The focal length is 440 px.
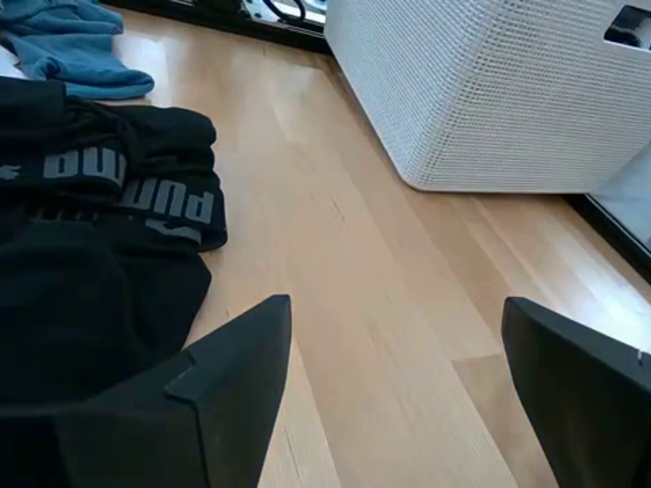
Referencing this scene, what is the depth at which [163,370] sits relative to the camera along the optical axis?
6.8 cm

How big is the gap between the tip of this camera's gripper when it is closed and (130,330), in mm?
139

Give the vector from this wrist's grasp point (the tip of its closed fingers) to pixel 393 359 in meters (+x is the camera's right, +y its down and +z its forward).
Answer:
(0.021, 0.049, 0.150)

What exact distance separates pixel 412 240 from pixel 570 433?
0.918ft

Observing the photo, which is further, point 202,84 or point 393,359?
point 202,84

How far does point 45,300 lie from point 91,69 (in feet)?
0.868

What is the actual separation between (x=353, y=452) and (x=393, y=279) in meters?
0.129

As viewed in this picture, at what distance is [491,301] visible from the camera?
1.060ft

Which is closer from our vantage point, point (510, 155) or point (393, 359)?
point (393, 359)

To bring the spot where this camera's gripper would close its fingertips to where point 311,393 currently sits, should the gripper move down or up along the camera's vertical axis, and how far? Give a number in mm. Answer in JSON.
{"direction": "down", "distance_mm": 58}

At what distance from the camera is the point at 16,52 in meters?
0.376

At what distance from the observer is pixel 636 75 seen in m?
0.342

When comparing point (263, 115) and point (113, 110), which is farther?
point (263, 115)

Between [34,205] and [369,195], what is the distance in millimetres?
240

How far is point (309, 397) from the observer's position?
0.226 metres

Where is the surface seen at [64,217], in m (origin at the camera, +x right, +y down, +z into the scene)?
(-0.133, -0.013, 0.236)

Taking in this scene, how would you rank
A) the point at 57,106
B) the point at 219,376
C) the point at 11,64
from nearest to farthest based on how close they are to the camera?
the point at 219,376
the point at 57,106
the point at 11,64

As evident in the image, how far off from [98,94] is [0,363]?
26.5 cm

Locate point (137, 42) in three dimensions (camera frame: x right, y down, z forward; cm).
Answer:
(-19.5, -21.0, 47.6)

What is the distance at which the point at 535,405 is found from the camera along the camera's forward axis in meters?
0.088

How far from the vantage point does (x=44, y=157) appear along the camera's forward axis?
23.2cm

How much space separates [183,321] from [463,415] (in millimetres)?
160

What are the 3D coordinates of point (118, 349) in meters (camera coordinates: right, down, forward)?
(-0.087, 0.044, 0.192)

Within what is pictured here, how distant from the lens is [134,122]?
27.6 cm

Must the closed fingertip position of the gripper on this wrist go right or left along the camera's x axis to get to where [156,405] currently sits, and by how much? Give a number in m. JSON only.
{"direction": "left", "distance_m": 0.041}

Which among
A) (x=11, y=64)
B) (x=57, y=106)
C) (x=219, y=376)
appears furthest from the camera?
(x=11, y=64)

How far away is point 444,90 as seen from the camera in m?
0.334
